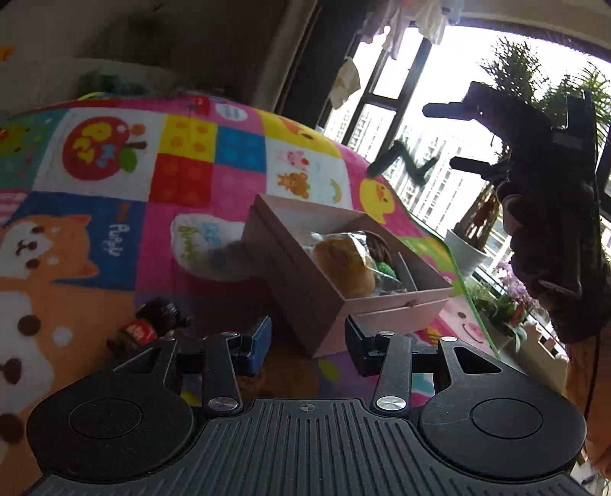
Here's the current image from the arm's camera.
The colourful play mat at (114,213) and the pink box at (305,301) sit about 264 mm from each other.
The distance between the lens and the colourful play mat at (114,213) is 300 mm.
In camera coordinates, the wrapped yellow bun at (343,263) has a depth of 249 mm.
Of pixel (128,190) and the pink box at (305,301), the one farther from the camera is pixel (128,190).
